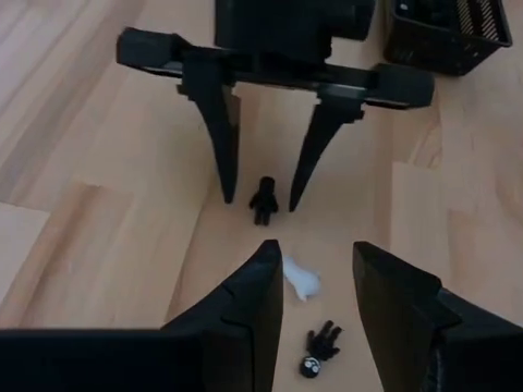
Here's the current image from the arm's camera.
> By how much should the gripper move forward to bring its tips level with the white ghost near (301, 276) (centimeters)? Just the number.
10.5
